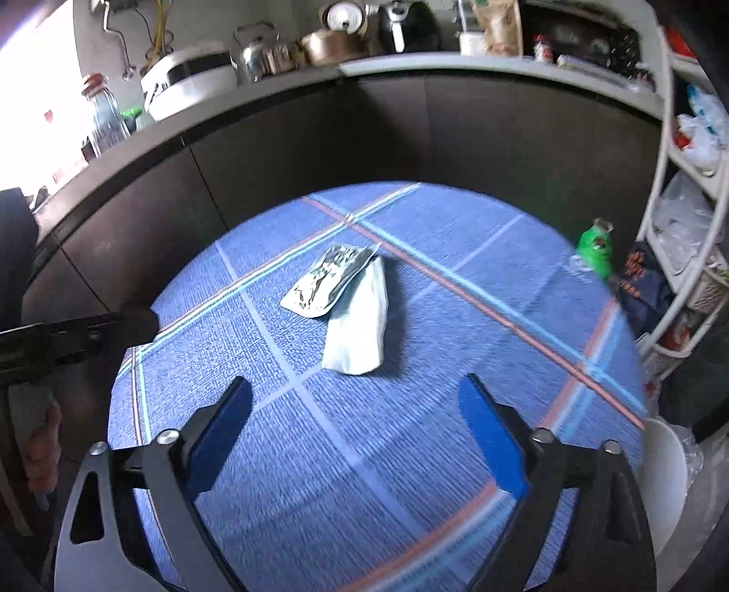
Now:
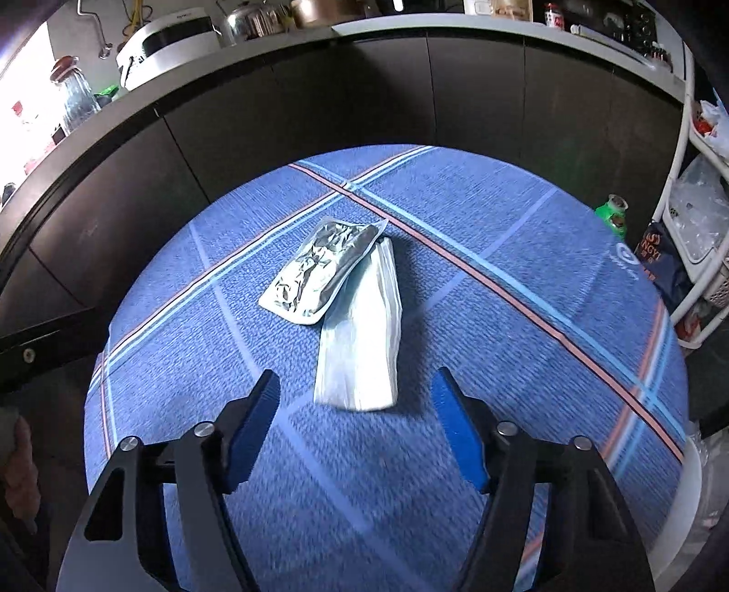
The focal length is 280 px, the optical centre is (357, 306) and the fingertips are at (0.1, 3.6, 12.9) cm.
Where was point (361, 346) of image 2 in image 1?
[357, 330]
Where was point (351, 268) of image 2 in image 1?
[351, 278]
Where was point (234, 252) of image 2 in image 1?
[257, 268]
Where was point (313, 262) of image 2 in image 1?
[323, 274]
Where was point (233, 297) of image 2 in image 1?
[259, 300]
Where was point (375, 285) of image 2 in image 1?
[369, 289]
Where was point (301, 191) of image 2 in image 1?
[312, 221]
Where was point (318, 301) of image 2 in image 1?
[327, 301]
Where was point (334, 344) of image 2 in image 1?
[338, 331]
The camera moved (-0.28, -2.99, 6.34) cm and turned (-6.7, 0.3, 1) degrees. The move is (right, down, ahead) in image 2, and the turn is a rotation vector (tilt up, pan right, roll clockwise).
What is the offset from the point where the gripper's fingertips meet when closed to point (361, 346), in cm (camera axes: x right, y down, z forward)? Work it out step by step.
Match in image 1: (357, 330)
Lens distortion: small
Without the rotation = (357, 330) rotated by (6.7, -0.3, -1) degrees = (356, 297)
Disparity in y = 297 - 346 = -49 px
Pixels from centre = 297 - 306 = -9 px
Depth = (focal length * move down - pixels from centre * move ahead) / disparity = (280 * (-2.99) - (-9) * 6.34) / (-49) = (-837.2 - (-57.06)) / (-49) = -780.14 / (-49) = 15.9 cm
Right of the camera = (x - centre x) * depth / focal length = (361 - 357) * 15.9 / 280 = 0.2 cm
Down from the camera = (y - centre y) * depth / focal length = (346 - 306) * 15.9 / 280 = 2.3 cm
From the fingertips = (right, down, depth) - fingertips = (0.2, 2.3, 15.9) - (0.1, 3.6, 12.9) = (0.1, -1.3, 3.0) cm
Would the fingertips close on that exact spot? no
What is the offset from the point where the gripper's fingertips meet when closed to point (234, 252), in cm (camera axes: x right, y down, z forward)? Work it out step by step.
Match in image 1: (257, 268)
Lens distortion: too large to triangulate
Estimated depth ~ 25.3 cm
Right of the camera ~ -12.1 cm
Down from the camera ~ -5.2 cm
From the fingertips = (right, down, depth) - fingertips = (-12.1, -5.2, 25.3) - (0.1, 3.6, 12.9) = (-12.2, -8.8, 12.4) cm
Would the fingertips close on that exact spot? no
